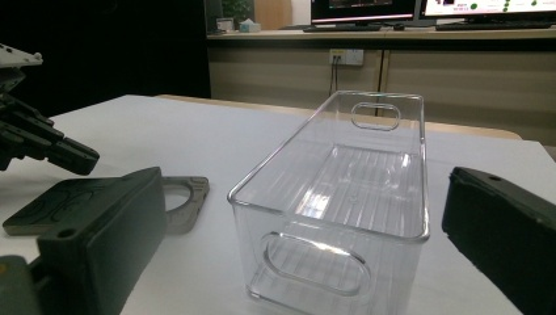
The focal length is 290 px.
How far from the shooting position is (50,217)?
24.8 cm

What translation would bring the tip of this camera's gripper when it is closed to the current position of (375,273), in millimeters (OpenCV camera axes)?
(37, 48, 21)

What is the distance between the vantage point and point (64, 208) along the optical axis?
259 mm

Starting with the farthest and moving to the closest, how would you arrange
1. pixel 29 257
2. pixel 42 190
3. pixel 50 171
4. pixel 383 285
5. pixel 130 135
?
pixel 130 135
pixel 50 171
pixel 42 190
pixel 29 257
pixel 383 285

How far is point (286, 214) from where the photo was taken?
0.14m

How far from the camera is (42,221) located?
244mm

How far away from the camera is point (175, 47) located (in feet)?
4.76

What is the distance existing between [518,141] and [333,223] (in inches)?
14.85

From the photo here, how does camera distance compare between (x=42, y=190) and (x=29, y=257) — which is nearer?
(x=29, y=257)

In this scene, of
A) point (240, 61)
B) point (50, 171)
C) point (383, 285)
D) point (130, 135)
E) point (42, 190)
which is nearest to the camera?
point (383, 285)

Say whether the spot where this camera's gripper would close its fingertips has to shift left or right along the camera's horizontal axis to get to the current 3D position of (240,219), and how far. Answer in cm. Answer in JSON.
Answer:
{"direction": "left", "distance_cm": 2.9}

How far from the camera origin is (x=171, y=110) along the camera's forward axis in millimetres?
559

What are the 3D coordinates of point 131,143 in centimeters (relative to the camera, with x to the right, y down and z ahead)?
(-21.6, -1.9, 42.1)

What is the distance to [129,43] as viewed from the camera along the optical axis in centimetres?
146.4

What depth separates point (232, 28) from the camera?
6.935 feet

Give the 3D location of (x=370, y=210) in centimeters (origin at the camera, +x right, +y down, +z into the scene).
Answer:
(8.3, 4.8, 25.5)

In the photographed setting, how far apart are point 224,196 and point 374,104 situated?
203 millimetres

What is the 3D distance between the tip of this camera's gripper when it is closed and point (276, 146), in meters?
0.28

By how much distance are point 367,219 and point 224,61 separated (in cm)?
168.9

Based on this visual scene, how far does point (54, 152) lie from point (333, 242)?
0.30 m

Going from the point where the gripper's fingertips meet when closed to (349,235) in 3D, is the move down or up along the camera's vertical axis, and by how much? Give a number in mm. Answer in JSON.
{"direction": "down", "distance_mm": 30}

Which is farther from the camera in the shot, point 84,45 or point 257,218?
point 84,45

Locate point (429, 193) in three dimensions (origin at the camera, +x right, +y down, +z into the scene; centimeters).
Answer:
(14.7, 3.6, 27.5)

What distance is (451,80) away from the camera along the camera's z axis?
1.34 metres

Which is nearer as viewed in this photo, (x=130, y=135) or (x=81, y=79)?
(x=130, y=135)

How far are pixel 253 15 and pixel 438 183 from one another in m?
2.50

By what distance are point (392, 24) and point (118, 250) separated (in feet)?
6.15
